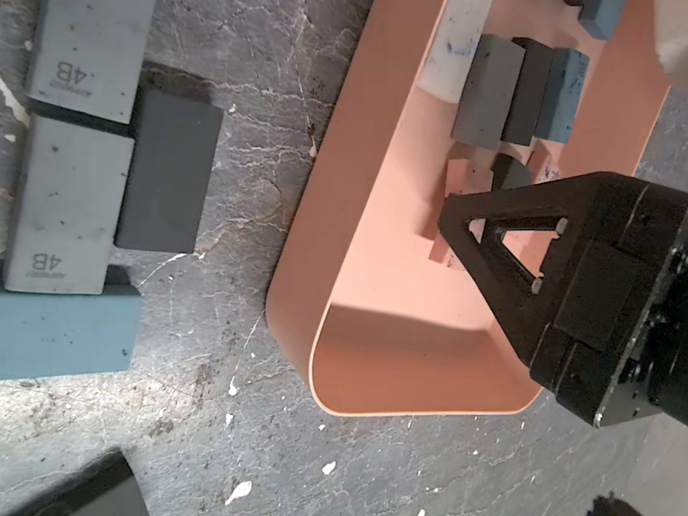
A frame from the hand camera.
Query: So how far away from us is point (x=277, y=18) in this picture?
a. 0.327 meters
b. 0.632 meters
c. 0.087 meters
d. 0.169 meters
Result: d
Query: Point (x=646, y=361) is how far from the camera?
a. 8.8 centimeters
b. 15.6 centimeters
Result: b
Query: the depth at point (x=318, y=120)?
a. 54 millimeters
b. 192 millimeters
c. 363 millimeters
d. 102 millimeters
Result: b
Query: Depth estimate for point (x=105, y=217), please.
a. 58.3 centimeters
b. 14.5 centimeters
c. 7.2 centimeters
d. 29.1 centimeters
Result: b
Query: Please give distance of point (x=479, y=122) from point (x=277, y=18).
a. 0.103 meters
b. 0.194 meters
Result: a
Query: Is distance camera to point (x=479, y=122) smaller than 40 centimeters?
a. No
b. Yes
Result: b
